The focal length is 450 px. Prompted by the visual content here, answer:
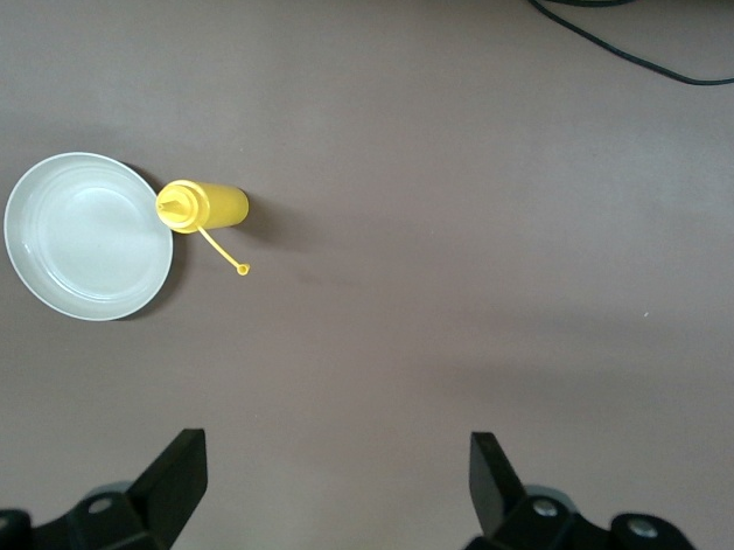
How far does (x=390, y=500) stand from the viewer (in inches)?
23.99

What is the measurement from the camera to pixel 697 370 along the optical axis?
0.567m

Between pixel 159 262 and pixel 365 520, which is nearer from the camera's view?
pixel 159 262

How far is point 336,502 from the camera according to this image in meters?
0.612

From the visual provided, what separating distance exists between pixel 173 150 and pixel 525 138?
1.358 feet

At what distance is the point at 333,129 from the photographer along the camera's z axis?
525 millimetres

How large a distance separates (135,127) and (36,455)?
0.460 m

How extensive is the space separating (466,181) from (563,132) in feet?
0.409

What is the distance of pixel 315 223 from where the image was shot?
54.4cm

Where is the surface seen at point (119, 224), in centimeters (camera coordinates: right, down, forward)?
(-29.9, -6.1, 54.6)

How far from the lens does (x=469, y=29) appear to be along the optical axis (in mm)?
504

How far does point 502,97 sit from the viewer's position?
0.516 m

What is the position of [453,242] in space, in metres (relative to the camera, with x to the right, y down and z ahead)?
(0.104, -0.040, 0.546)

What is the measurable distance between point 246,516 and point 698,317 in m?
0.648

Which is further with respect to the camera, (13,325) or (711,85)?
(13,325)

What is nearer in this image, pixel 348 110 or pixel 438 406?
pixel 348 110

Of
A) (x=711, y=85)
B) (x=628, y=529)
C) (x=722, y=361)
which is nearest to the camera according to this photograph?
(x=628, y=529)

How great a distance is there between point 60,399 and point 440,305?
514mm

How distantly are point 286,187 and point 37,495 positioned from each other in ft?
1.799

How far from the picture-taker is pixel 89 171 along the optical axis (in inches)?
20.79

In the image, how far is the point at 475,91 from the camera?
51.5 cm

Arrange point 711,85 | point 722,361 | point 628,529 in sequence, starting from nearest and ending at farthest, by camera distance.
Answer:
point 628,529
point 711,85
point 722,361

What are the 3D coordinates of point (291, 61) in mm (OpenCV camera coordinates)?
(-86, -243, 513)
